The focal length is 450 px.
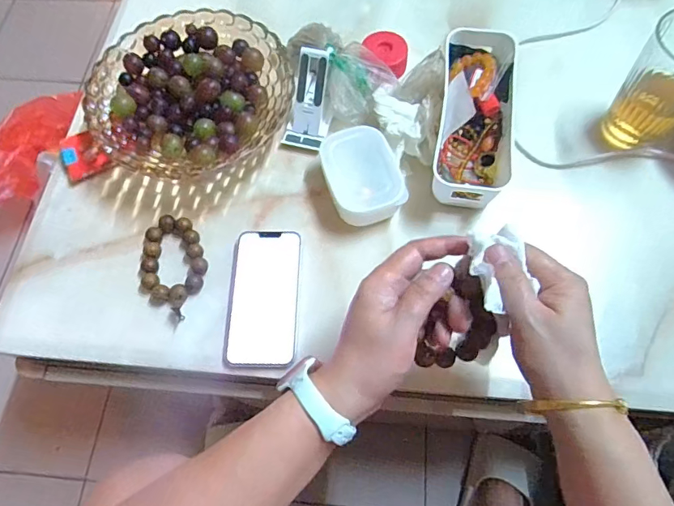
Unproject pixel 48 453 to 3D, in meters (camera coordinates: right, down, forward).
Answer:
(-0.541, 0.376, 0.859)

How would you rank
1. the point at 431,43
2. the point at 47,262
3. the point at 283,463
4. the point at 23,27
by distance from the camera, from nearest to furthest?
the point at 283,463 < the point at 47,262 < the point at 431,43 < the point at 23,27

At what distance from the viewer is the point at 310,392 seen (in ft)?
1.026

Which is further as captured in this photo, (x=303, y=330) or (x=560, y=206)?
(x=560, y=206)

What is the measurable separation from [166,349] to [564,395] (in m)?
0.369

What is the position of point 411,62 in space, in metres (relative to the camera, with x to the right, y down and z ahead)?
(0.097, -0.247, 0.590)

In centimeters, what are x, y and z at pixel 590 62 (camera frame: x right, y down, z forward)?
(32.3, -24.2, 57.3)

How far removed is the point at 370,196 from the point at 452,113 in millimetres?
124

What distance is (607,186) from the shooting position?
514mm

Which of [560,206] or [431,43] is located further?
[431,43]

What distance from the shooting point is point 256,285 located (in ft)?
1.584

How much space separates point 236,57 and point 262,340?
1.111ft

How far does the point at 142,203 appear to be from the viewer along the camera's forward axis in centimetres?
53.6

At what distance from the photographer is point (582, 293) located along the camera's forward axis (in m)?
0.310

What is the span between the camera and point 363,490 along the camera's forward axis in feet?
2.638

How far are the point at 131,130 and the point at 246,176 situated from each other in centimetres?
14.1

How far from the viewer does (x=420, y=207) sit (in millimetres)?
513

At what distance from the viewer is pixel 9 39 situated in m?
1.270

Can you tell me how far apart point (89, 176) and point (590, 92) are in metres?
0.620

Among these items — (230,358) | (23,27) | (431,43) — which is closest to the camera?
(230,358)

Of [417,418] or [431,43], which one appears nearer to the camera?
[431,43]

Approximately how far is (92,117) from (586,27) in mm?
620

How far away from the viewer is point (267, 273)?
1.598 ft
